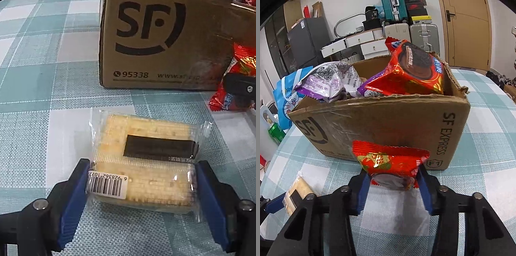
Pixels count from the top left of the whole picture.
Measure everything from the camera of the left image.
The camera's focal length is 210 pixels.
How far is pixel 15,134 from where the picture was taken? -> 17.1 cm.
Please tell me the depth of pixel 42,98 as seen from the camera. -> 20.1 cm.
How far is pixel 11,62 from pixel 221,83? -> 25.6 cm.
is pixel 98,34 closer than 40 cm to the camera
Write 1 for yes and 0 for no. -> 1
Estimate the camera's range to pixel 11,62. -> 23.4 cm.
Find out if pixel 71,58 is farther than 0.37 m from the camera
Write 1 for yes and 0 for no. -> 0
